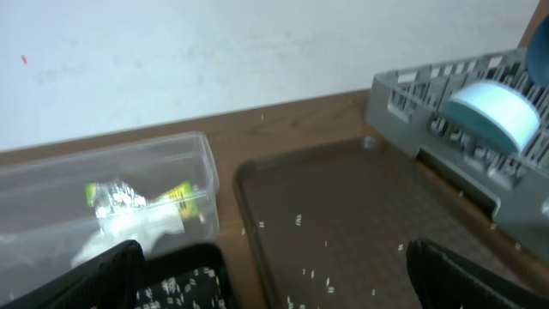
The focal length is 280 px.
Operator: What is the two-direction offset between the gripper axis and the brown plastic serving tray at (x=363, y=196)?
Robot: right: 134 millimetres, down: 175 millimetres
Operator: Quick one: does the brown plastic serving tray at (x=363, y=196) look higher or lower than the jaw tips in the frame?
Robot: higher
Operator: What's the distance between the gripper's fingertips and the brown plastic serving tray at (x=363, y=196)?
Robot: 361 millimetres
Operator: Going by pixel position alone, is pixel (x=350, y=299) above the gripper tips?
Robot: no
